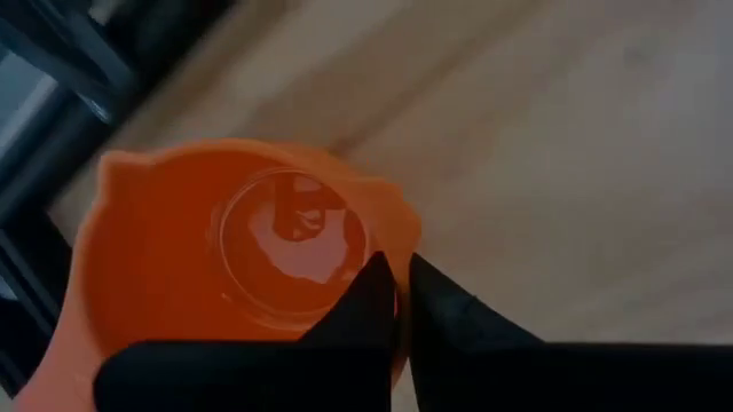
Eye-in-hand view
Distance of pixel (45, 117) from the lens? approximately 15.0 cm
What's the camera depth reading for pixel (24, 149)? approximately 15.8 cm
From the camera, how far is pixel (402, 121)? approximately 12.6 cm
